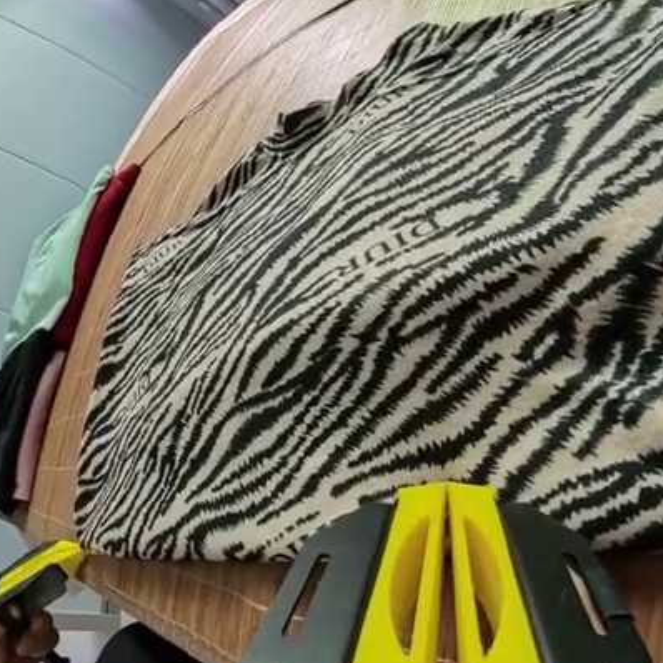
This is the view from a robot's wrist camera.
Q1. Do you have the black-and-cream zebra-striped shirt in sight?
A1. yes

